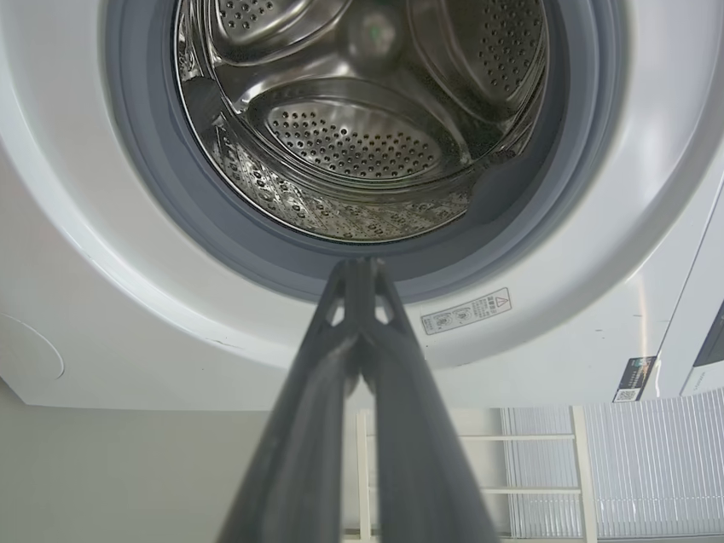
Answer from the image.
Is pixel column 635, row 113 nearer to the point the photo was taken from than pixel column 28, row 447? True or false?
True
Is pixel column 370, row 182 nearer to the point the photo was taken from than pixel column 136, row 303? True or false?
False
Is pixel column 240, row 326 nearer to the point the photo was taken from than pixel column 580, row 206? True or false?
False
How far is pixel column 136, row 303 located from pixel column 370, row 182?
0.450 m
